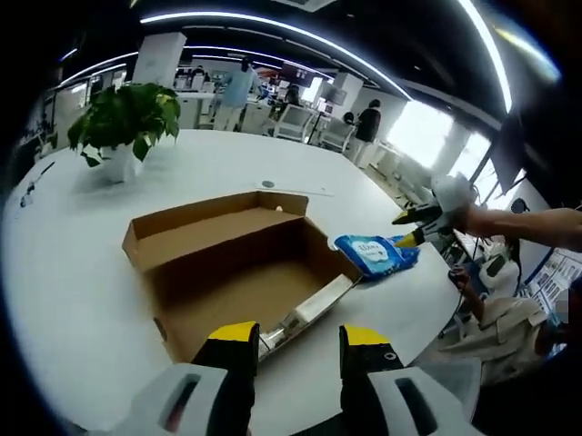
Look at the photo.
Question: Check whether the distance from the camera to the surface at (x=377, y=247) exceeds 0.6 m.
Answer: No.

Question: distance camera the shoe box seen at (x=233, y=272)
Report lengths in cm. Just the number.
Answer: 30.8

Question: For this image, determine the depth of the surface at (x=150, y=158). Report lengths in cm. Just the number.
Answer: 47.8

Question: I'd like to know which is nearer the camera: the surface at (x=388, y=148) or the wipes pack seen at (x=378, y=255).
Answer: wipes pack seen at (x=378, y=255)

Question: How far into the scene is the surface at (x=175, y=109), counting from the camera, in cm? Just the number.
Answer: 37.0

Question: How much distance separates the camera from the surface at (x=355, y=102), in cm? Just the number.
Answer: 446.4

